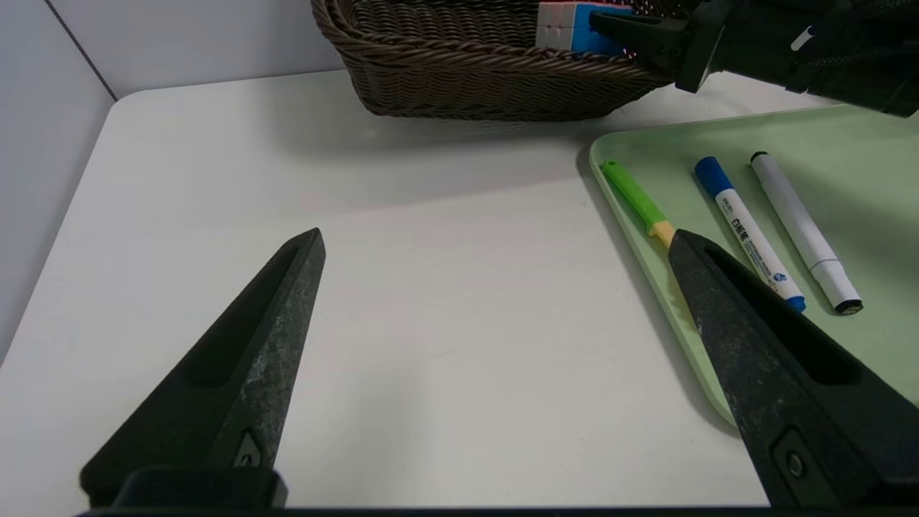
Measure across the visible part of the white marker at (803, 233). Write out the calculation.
True span ~ 14.4 cm
Edge pixels: (753, 155), (854, 312)
Apparent span = sqrt((854 - 753)**2 + (312 - 155)**2) = 187 px
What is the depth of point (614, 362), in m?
0.29
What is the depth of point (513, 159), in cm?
40.1
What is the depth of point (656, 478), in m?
0.26
